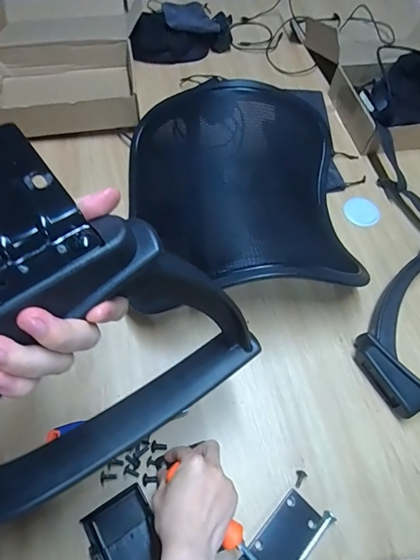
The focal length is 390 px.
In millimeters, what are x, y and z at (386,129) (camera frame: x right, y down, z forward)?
(349, -296, 766)

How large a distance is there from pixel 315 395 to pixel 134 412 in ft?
0.969

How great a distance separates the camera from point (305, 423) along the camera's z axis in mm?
551

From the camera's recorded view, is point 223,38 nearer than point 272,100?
No

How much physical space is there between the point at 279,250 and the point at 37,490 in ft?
1.693

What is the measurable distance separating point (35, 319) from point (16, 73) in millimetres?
897

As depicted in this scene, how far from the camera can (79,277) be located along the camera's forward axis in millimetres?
229

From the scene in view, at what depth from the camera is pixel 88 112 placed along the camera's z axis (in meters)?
0.753

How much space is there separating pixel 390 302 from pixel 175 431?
15.42 inches

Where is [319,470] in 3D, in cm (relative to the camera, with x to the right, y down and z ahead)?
(14.8, 25.7, 52.4)

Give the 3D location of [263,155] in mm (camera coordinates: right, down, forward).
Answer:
(100, -235, 731)

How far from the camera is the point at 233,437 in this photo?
543 millimetres

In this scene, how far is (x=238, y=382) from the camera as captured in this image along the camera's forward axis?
1.881 feet

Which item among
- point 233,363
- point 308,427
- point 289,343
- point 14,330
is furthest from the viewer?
point 289,343

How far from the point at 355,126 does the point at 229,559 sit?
791 millimetres

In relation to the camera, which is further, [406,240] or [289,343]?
[406,240]

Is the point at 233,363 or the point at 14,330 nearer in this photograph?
the point at 14,330

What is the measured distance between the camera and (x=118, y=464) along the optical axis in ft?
1.682

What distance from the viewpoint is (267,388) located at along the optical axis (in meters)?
0.572

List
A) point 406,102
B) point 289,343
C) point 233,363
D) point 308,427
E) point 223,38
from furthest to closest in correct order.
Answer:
point 223,38 > point 406,102 > point 289,343 > point 308,427 > point 233,363

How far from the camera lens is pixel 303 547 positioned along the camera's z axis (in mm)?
480

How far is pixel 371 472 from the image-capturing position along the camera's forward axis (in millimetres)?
534

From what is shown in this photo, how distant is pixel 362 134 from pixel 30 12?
875 mm
